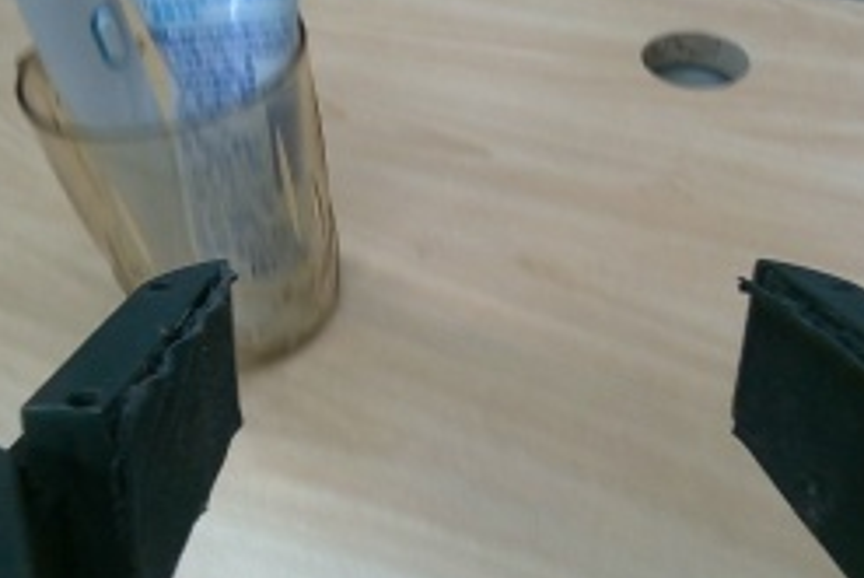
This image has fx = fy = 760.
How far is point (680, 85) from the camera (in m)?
0.343
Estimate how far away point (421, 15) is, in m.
0.405
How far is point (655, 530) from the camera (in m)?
0.204
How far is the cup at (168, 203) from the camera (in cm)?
21.8
